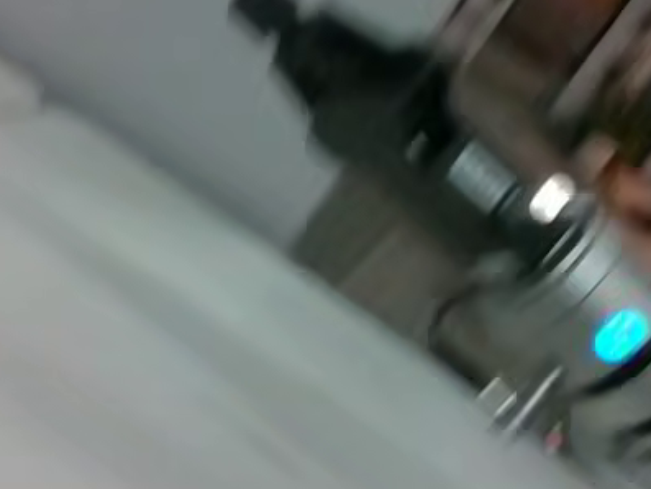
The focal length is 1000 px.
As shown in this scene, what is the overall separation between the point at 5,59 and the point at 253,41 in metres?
0.194

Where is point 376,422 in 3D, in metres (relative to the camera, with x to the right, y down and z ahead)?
(0.030, 0.104, 0.582)

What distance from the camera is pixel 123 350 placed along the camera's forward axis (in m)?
0.496

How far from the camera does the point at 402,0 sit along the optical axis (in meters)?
0.674

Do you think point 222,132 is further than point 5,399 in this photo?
Yes

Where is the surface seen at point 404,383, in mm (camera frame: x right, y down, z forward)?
(51, 91, 653)

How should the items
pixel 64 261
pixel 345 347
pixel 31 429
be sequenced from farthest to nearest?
1. pixel 345 347
2. pixel 64 261
3. pixel 31 429

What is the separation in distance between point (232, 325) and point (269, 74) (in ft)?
0.676

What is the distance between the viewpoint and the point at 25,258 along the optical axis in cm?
52.0

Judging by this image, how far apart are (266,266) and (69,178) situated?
0.146 m

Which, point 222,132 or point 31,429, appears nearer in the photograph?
point 31,429

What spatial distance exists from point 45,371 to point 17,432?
4.9 centimetres

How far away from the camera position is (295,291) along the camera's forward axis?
2.237 feet

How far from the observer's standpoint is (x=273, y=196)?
28.58 inches

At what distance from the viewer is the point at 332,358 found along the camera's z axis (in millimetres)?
624

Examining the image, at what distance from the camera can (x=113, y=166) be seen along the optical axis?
689mm

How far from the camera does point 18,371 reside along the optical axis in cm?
43.4

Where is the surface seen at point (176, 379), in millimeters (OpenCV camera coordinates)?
(-75, 68, 499)

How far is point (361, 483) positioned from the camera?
0.515 metres

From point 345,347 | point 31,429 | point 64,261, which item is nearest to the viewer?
point 31,429

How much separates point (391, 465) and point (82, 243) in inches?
8.41

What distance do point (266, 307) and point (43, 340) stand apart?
0.632ft

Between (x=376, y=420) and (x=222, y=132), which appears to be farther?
(x=222, y=132)
